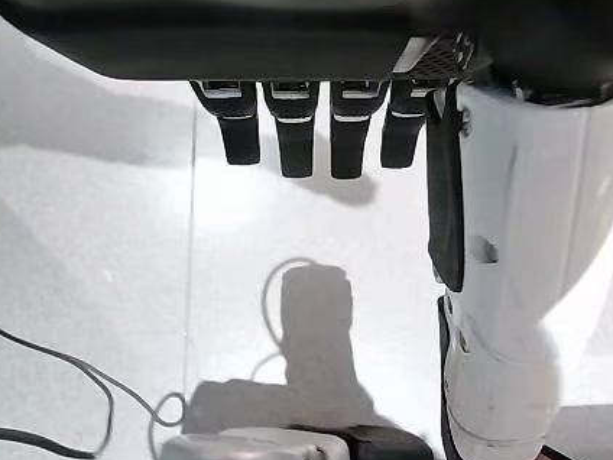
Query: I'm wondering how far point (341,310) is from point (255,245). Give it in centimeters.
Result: 14.5 cm.
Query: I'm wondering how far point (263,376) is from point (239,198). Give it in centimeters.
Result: 24.0 cm.
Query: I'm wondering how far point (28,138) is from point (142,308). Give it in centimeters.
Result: 32.7 cm.
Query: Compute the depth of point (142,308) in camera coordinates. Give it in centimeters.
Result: 61.3 cm.
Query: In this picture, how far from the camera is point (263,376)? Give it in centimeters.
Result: 57.9 cm.
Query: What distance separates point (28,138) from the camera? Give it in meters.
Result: 0.710 m.
